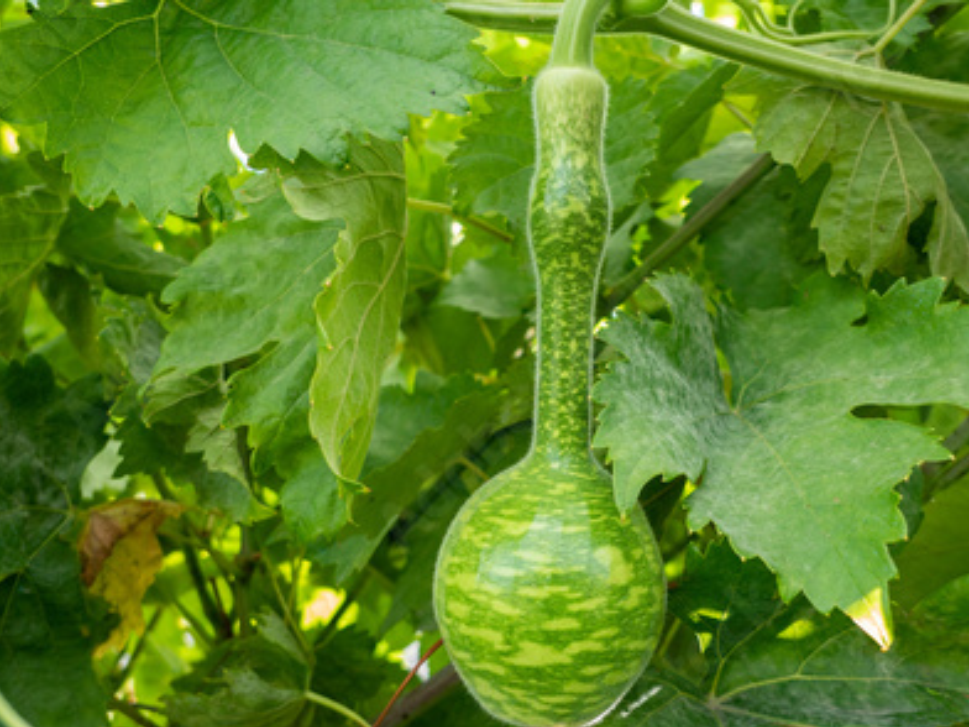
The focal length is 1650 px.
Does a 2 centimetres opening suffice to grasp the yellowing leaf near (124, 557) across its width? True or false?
false
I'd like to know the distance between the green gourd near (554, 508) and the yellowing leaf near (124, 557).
40.6 centimetres
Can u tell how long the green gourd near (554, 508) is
29.9 centimetres
